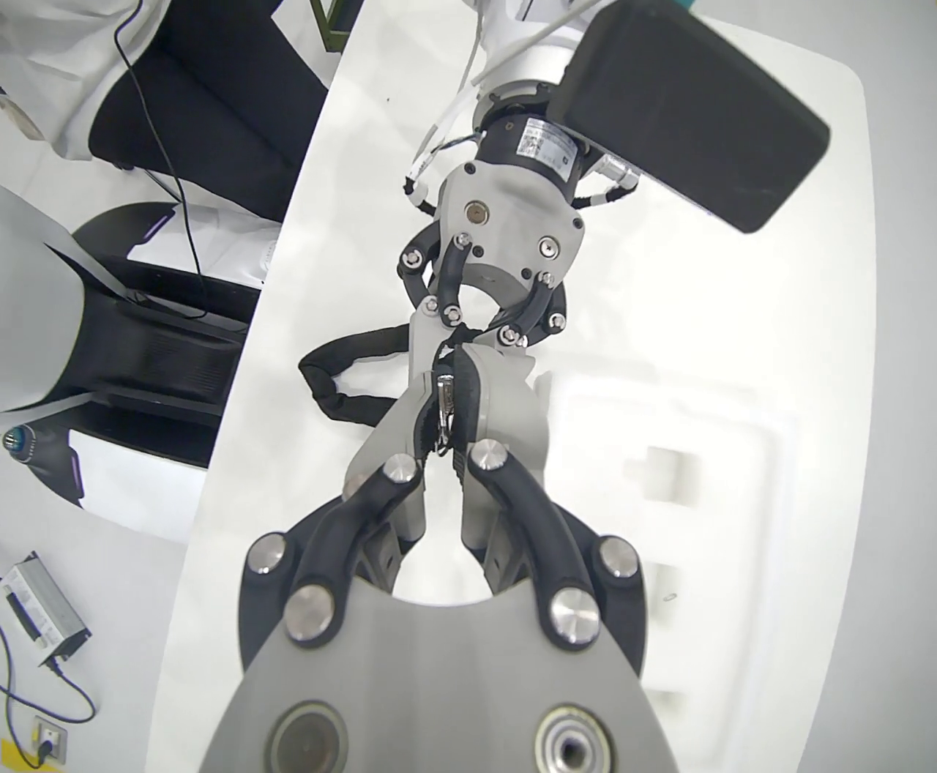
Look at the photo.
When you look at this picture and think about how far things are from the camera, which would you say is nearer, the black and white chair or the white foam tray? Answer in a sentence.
Of the two, the black and white chair and the white foam tray, the one nearest the camera is the white foam tray.
